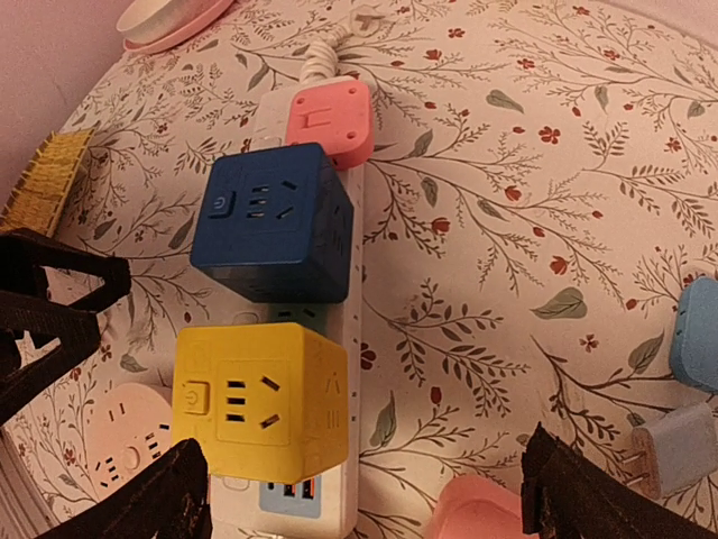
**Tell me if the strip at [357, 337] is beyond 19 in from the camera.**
Nope

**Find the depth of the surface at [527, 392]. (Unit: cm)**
Approximately 18.7 cm.

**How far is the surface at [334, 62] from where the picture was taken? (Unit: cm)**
Roughly 29.1 cm.

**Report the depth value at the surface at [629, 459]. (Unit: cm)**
About 15.6 cm.

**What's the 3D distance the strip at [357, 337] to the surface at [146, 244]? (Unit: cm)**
Estimated: 20.3 cm.

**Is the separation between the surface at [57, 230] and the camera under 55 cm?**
Yep

